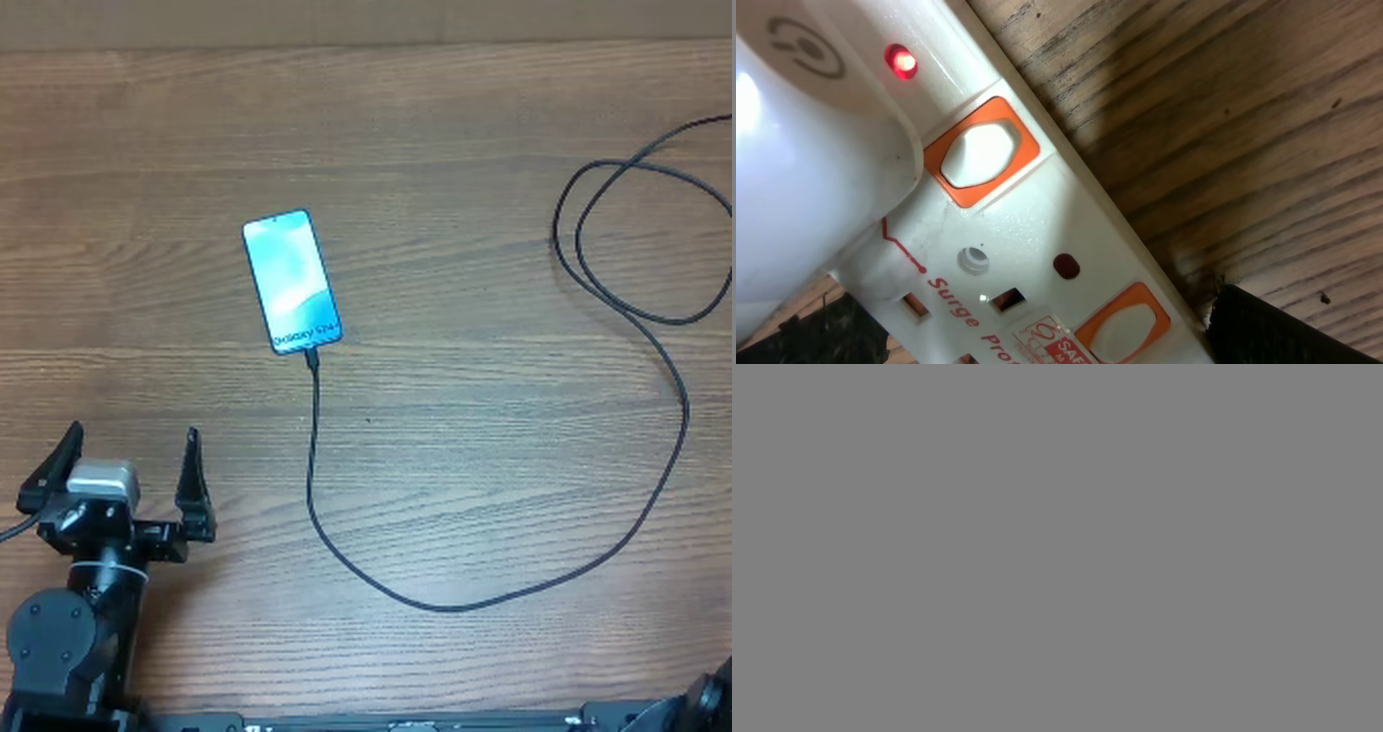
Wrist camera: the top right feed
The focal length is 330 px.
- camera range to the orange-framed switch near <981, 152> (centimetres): 6.9
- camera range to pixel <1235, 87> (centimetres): 8.1
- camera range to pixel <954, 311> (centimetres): 8.1
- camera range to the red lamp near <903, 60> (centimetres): 6.4
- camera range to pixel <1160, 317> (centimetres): 8.1
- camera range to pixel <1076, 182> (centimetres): 7.4
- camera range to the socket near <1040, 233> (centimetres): 7.4
